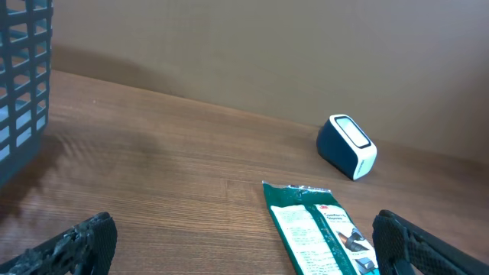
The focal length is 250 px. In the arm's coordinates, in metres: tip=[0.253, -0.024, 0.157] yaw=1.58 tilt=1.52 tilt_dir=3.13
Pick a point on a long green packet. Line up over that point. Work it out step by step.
Long green packet: pixel (321, 228)
Where the gripper would land: below the picture
Gap right in the picture ≈ 0.152 m
Gap up in the picture ≈ 0.161 m
Picture right, in the arm's axes = (cos(yaw), sin(yaw)) = (cos(1.58), sin(1.58)) = (-0.009, 1.000)
Picture up, in the arm's axes = (-sin(yaw), cos(yaw)) = (-1.000, -0.009)
Move = gap right × picture right + gap up × picture up = 0.152 × (-0.009, 1.000) + 0.161 × (-1.000, -0.009) = (-0.162, 0.151) m
New position = tip + move = (0.253, -0.024) + (-0.162, 0.151) = (0.091, 0.127) m
Length of the move = √((-0.162)² + 0.151²) = 0.221 m
Lined up to begin with (within 0.02 m)? 0.221 ≥ 0.02, so no
